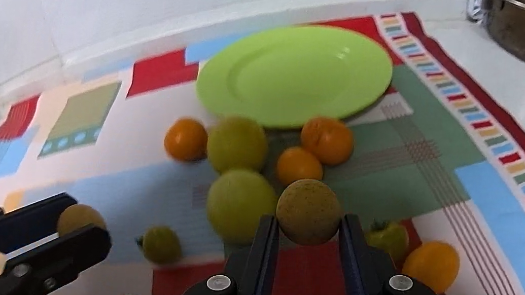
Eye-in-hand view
**If I'm looking through this camera, how far away is the small yellow fruit located at (79,215), in inches?**
roughly 4.5 inches

**If I'm looking through this camera, how far away is the yellowish fruit located at (308,210), in inches?**
roughly 4.5 inches

**If I'm looking through this camera, how far away is the green plate, in inches?**
roughly 14.0 inches

**Does the yellowish fruit located at (308,210) fit in 0.5 inches of space side to side? Reply YES or NO.**
NO

